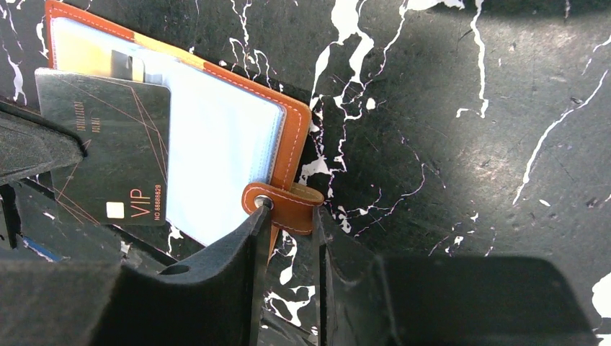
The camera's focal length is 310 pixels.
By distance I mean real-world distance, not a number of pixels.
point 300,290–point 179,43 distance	0.15 m
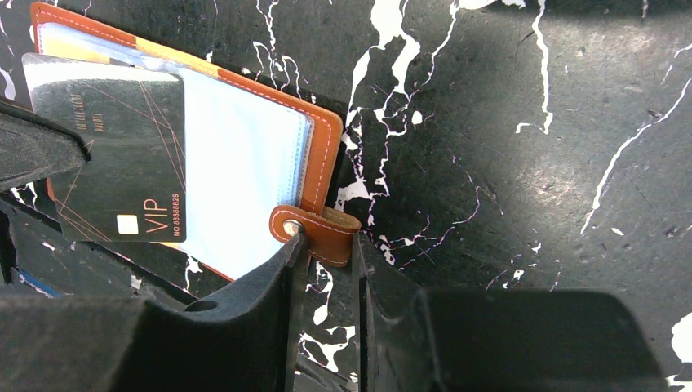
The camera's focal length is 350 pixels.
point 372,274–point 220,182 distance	0.09 m
